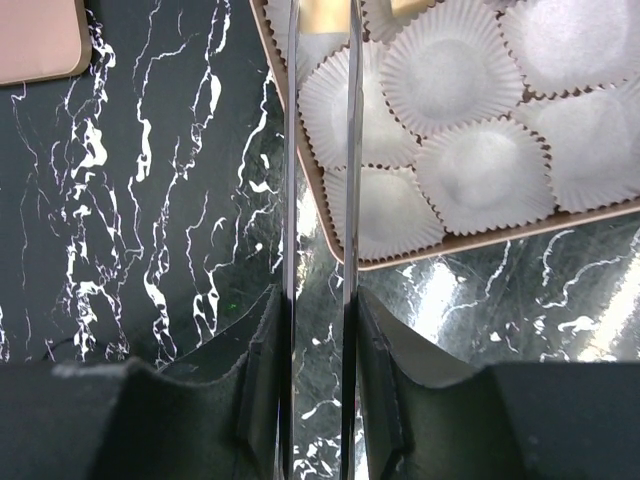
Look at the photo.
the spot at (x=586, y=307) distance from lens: 0.253 meters.
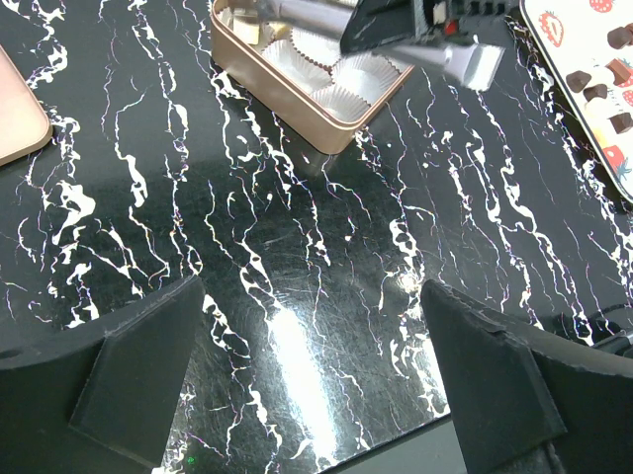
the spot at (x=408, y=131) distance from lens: 0.454 meters.
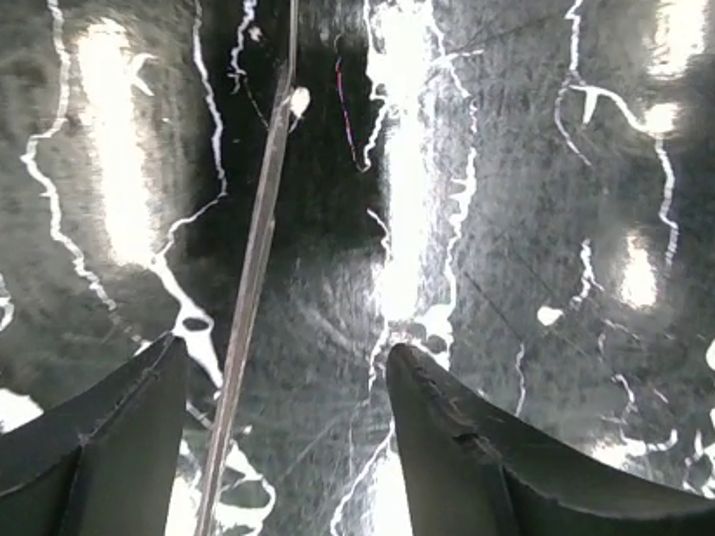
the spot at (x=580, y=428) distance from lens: 0.209 meters.
